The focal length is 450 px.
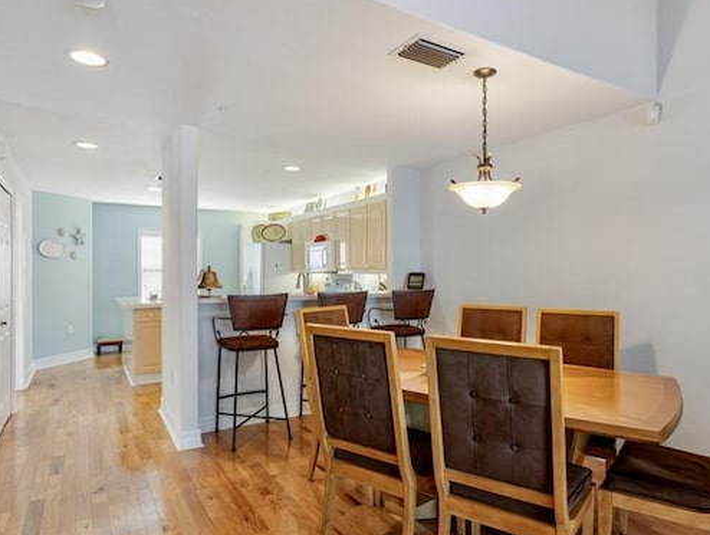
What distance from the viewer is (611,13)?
8.78ft

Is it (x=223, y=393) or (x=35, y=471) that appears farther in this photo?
(x=223, y=393)

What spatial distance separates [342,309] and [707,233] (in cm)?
222

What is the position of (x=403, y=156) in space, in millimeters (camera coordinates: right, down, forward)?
(463, -1067, 4330)

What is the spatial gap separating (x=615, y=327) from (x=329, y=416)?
5.70 ft

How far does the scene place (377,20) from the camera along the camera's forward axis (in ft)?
6.45

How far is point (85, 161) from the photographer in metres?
4.62

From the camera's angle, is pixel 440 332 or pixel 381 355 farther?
pixel 440 332

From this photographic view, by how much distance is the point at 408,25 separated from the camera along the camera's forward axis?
1992 millimetres

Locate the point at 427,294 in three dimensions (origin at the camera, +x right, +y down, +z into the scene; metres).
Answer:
(0.69, 0.25, 4.30)

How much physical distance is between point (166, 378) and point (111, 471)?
1044 millimetres

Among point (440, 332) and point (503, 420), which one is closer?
point (503, 420)

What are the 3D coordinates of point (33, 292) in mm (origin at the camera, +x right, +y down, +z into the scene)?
(-4343, 337, 6228)

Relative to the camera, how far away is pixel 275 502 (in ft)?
8.55

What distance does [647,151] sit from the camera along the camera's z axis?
2929 millimetres

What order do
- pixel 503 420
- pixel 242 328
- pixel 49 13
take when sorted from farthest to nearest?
pixel 242 328, pixel 49 13, pixel 503 420

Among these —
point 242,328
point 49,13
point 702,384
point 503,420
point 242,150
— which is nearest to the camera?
point 503,420

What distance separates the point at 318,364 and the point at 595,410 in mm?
1166

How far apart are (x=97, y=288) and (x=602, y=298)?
7.32m

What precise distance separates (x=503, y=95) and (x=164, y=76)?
2.02 m

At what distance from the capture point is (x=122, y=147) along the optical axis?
13.4 feet

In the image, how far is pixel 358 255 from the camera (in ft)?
17.9

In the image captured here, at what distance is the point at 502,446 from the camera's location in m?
1.62
